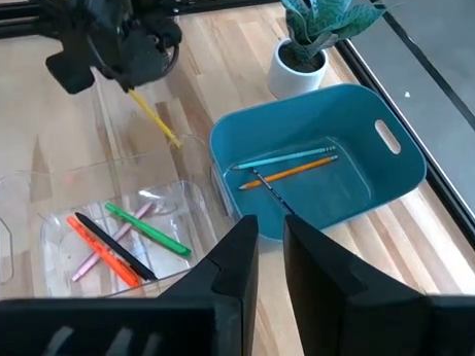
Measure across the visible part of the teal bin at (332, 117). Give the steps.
Real span ≈ 20.7 cm
Opposite edges: (301, 95), (335, 223)
Apparent span = √((335 - 301)² + (223 - 95)²) = 132 px
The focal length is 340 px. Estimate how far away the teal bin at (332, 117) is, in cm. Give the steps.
Depth = focal length × real span / apparent span = 340 × 20.7 / 132 = 53.3 cm
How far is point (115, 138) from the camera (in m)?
0.546
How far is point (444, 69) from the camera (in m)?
2.098
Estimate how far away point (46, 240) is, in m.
0.456
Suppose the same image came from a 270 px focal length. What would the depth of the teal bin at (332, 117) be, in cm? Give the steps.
Depth = focal length × real span / apparent span = 270 × 20.7 / 132 = 42.3 cm
